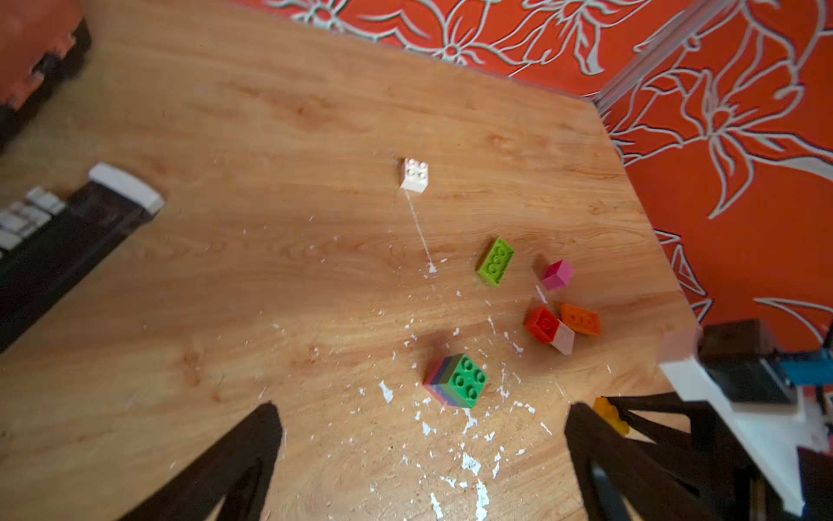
<question>Along the gripper's pointing direction, would the green brick near (493,268) lie beyond a 0.5 metres advance? (Y/N)</question>
<answer>N</answer>
<question>So how far away from us is the pink brick near (559,272) in this picture?</question>
<answer>The camera is 0.404 metres from the pink brick near (559,272).</answer>
<question>Which way, and how far, should the hand shift sideways to be centered on the green brick near (493,268)?</question>
<answer>It comes to 0.095 metres to the right.</answer>
<question>how much left or right till im lined up with the pink brick near (559,272)</question>
<answer>Probably 0.192 metres to the right.</answer>
